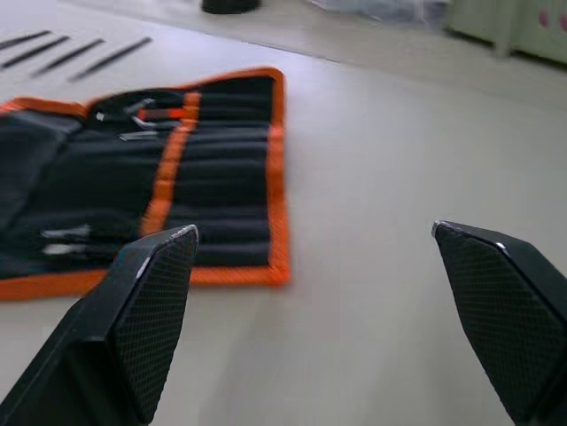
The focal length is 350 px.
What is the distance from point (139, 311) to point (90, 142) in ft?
0.65

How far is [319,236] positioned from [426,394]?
7.4cm

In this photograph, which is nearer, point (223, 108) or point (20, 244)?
point (20, 244)

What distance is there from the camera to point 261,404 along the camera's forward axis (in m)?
0.11

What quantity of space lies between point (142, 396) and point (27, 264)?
0.423 ft

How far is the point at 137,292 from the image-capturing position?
0.06 m

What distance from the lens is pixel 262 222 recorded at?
0.17m

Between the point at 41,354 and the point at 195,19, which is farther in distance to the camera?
the point at 195,19

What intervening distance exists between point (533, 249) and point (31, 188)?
234 mm

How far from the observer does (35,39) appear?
354 millimetres

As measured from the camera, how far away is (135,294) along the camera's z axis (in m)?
0.06

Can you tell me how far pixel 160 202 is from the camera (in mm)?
179

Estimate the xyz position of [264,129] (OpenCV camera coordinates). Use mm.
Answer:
(-11, -50, 214)

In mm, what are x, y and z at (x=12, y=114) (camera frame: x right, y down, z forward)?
(-187, -66, 236)

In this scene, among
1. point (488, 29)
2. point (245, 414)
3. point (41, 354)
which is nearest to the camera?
point (41, 354)

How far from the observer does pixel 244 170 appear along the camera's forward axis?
18.7 centimetres

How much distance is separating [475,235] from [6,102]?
0.31 m

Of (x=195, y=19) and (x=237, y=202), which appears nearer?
(x=237, y=202)

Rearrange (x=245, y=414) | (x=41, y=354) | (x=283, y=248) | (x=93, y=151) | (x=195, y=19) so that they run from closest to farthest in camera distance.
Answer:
(x=41, y=354)
(x=245, y=414)
(x=283, y=248)
(x=93, y=151)
(x=195, y=19)

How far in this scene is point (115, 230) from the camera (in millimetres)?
169

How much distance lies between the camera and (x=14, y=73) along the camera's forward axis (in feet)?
1.00

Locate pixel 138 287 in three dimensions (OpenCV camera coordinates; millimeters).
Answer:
(-27, 15, 65)

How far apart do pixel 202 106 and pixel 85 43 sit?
19.6cm
